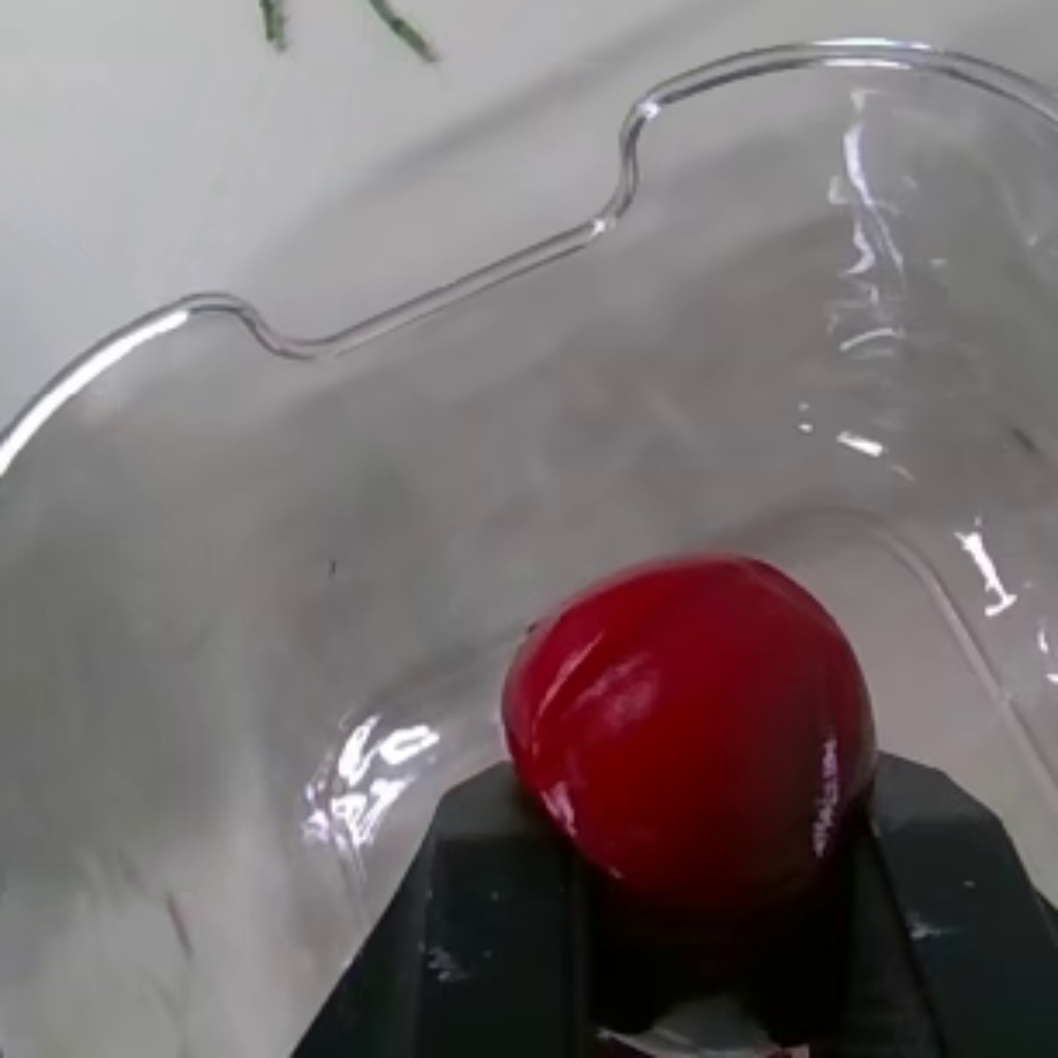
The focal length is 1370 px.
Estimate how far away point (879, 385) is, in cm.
21.9
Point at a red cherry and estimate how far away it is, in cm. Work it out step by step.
Pixel: (686, 713)
Edges: (589, 590), (813, 870)
Size in the image = √((813 - 589)² + (870 - 590)²) = 359 px
Physical size ≈ 2.1 cm
Depth = focal length · physical size / size in the image = 1370 · 2.1 / 359 = 8.0 cm
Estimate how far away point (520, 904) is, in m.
0.07
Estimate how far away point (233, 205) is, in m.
0.26
